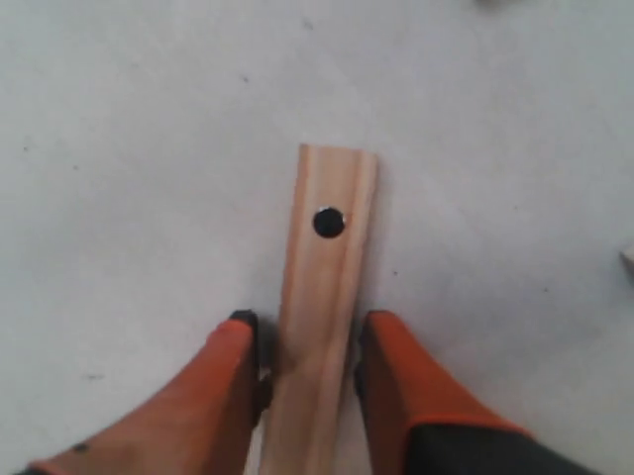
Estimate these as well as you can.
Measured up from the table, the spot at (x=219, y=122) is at 0.0 in.
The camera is 4.6 in above the table.
